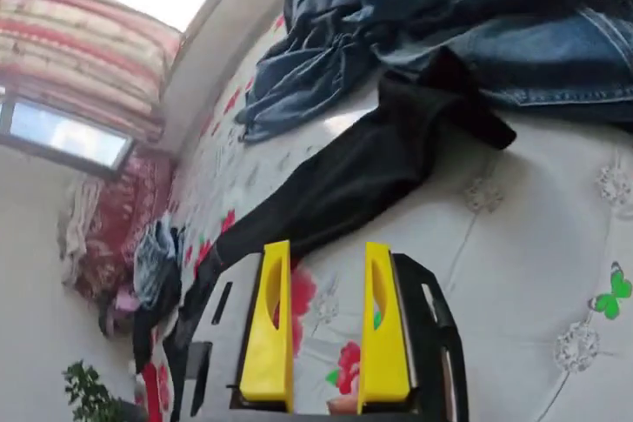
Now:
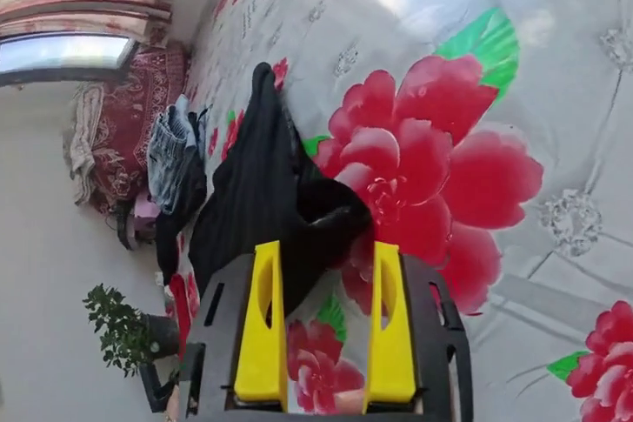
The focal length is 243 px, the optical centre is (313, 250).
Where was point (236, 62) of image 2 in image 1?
[208, 194]
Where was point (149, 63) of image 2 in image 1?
[141, 168]
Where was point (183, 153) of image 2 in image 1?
[164, 261]
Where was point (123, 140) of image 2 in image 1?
[113, 236]
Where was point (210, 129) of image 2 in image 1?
[187, 244]
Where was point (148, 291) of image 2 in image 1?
[120, 378]
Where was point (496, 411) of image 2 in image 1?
[320, 409]
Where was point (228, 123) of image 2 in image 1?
[199, 244]
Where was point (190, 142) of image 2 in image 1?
[171, 253]
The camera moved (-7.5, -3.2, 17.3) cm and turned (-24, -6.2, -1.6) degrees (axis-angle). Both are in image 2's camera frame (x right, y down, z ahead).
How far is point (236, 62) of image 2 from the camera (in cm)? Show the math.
In image 1: (208, 194)
Lens distortion: too large to triangulate
Depth ~ 43.9 cm
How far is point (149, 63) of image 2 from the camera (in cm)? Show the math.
In image 1: (141, 168)
Lens distortion: too large to triangulate
Depth ~ 91.1 cm
